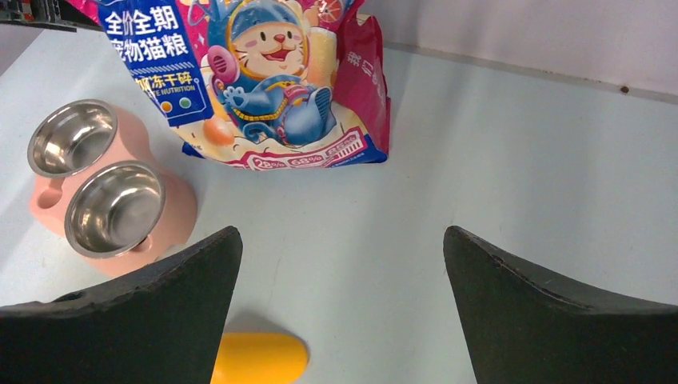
Operator: What's the straight distance from the spot at x=264, y=42 over to the bag seen at x=264, y=80? Tell me briefly.
Robot: Just about 37 mm.
Operator: Say the depth of the spot at x=428, y=247. Tell me briefly.
Robot: Roughly 424 mm.
Operator: For this image, determine the depth of the scoop seen at x=260, y=358. Tell me briefly.
Robot: Close to 369 mm.
Operator: How much distance separates the camera from the spot at x=307, y=268? Tell me briefly.
Robot: 430 mm, roughly.
Operator: If I'm looking through this camera, how far away is the bag seen at x=264, y=80? Tell me briefly.
Robot: 345 mm, roughly.
Operator: Depth check: is the spot at x=646, y=87 in front of the spot at x=168, y=31 from the camera's point of view?
Robot: no
Operator: Can you tell me which is farther away, the spot at x=264, y=42 or the spot at x=325, y=242? Tell me briefly.
Robot: Probably the spot at x=325, y=242.
